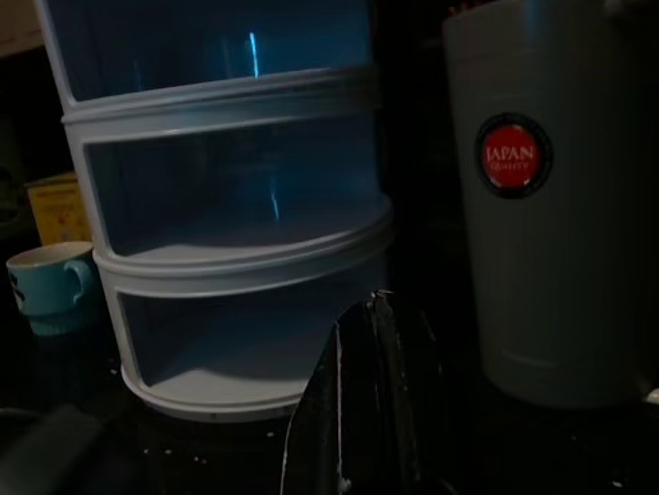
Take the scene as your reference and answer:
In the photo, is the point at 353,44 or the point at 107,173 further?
the point at 353,44

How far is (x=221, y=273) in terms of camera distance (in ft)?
1.089

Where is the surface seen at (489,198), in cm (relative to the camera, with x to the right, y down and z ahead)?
(9.4, -2.9, 31.6)

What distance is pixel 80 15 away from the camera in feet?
1.134

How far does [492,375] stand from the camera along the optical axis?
36.5 centimetres

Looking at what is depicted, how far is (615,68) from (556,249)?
0.098 m

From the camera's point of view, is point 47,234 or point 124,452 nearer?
point 124,452

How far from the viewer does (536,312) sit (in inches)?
12.64

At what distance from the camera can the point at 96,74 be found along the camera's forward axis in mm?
359

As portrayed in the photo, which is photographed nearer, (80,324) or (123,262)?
(123,262)

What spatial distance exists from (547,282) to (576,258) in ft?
0.071

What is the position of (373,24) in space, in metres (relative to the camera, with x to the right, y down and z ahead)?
(0.035, -0.176, 0.421)

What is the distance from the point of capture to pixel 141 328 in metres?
0.391

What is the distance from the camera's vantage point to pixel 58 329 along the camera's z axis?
0.544 metres

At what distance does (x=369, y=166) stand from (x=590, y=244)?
0.205 meters

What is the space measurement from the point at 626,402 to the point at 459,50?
23.3 centimetres

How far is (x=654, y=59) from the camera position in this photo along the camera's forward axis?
0.885 ft
